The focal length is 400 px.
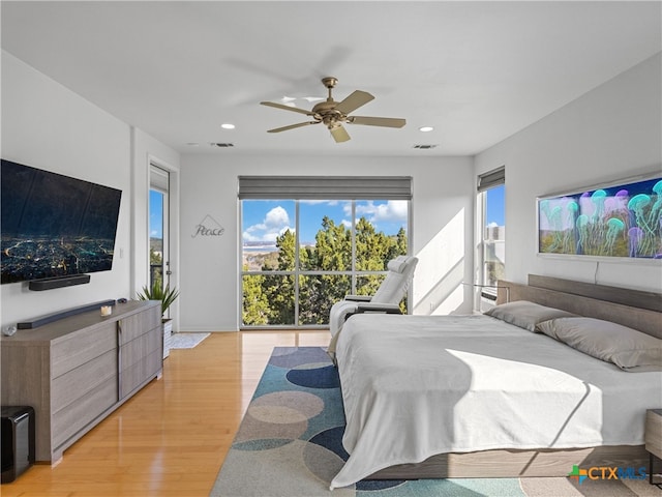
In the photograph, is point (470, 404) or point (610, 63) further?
point (610, 63)

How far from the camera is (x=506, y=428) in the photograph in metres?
2.04

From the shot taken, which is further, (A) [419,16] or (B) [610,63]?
(B) [610,63]

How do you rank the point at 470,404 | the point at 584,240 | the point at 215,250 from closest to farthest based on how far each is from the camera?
the point at 470,404 → the point at 584,240 → the point at 215,250

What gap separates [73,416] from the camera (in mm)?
2486

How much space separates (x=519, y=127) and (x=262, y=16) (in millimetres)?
3187

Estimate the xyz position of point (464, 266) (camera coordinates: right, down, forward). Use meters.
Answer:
(1.92, 0.26, 5.80)

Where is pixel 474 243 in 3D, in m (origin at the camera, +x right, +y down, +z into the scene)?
(2.04, -0.07, 5.77)

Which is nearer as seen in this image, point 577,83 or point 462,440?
point 462,440

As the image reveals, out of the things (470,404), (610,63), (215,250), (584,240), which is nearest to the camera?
(470,404)

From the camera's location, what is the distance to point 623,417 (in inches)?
81.0

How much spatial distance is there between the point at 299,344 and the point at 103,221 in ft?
8.54

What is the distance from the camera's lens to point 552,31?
2283 mm

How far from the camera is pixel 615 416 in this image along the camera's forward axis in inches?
81.0

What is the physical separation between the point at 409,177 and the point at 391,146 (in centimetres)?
81

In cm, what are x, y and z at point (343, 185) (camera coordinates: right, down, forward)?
(18, -89, 575)

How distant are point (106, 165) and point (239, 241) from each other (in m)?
2.26

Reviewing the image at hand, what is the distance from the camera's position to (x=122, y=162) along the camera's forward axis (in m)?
4.04

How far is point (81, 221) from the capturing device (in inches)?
123

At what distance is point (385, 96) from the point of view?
3350mm

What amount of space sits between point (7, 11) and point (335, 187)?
408 centimetres

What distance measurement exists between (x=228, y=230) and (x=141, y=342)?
8.21 feet

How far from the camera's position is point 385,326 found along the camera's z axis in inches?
125
